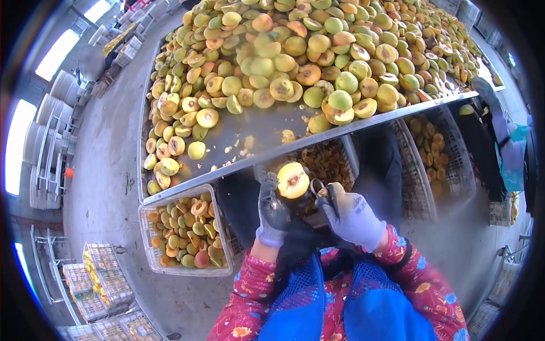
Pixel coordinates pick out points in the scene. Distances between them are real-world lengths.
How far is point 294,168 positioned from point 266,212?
0.097 metres

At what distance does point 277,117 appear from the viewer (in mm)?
490

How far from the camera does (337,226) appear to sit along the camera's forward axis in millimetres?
264

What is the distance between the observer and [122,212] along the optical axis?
1100 mm

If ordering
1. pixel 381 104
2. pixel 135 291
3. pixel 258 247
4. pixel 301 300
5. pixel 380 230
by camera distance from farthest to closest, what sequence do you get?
1. pixel 135 291
2. pixel 381 104
3. pixel 258 247
4. pixel 380 230
5. pixel 301 300

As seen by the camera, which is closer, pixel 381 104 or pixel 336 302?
pixel 336 302

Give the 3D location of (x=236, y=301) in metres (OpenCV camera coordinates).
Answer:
(-0.076, 0.279, 0.297)

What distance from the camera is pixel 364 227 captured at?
249 mm

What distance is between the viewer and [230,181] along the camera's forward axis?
0.488 meters

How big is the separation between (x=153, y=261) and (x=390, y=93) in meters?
1.185

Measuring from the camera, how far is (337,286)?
10.65 inches

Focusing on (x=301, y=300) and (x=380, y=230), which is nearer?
(x=301, y=300)

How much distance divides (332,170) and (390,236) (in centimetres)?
40.8

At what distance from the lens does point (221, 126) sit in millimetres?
519

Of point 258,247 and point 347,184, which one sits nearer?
point 258,247

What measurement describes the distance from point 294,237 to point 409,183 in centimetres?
56.4

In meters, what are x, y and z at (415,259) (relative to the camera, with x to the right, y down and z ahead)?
(0.278, 0.167, 0.219)

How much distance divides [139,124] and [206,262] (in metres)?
0.639

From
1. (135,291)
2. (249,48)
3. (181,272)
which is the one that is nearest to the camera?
(249,48)

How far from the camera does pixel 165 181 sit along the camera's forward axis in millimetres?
487

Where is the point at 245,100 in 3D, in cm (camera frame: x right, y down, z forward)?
(-7.7, -21.4, 48.0)

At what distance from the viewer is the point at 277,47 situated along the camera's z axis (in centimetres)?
38.6

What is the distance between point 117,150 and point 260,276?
6.068 feet
